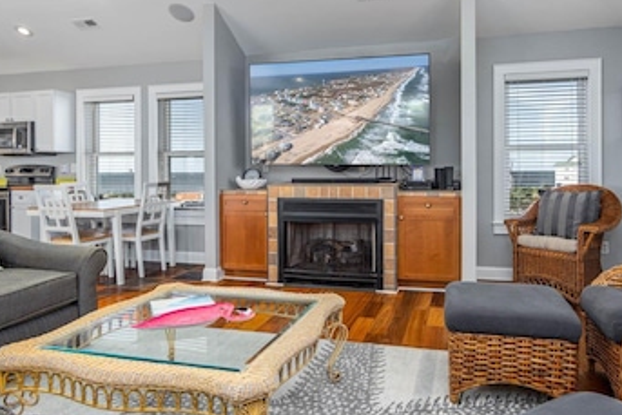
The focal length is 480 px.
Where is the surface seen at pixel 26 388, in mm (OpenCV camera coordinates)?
(-1052, 666, 1915)

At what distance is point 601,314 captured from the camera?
6.98 ft

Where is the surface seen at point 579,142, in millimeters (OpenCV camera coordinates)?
(2526, -618, 4359)

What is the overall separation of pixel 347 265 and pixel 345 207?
0.55 m

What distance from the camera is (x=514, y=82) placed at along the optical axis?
14.7 ft

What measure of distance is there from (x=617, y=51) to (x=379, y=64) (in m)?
2.13

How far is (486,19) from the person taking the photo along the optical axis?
13.9ft

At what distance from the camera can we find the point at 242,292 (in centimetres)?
274

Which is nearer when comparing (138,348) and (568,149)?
(138,348)

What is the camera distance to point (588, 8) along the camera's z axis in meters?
3.90

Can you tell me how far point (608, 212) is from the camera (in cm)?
372

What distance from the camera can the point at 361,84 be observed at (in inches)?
177

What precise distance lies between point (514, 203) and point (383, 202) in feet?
4.57

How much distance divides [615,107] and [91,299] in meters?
4.46

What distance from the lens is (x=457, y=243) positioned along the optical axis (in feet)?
13.6

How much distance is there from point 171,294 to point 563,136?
3.75 metres

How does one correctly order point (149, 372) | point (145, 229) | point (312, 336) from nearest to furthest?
point (149, 372)
point (312, 336)
point (145, 229)

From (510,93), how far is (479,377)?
321cm

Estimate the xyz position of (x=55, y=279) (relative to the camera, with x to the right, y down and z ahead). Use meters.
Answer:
(-1.42, 0.39, 2.81)

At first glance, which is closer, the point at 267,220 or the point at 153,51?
the point at 267,220

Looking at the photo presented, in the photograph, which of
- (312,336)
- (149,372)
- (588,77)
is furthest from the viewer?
(588,77)

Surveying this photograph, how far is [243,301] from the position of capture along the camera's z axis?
2.58 meters
